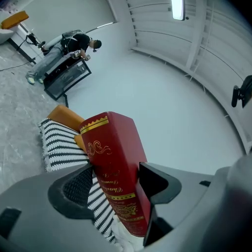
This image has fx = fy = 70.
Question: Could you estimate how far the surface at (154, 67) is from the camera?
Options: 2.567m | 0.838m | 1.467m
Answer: 1.467m

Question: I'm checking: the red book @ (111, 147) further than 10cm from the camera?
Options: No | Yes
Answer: No

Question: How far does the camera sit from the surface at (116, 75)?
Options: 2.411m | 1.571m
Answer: 1.571m

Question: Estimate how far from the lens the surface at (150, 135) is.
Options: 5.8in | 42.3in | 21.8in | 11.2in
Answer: 42.3in

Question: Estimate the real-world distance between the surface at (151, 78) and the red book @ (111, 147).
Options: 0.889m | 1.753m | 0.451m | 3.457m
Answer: 1.753m

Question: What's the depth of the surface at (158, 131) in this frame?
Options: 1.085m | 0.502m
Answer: 1.085m

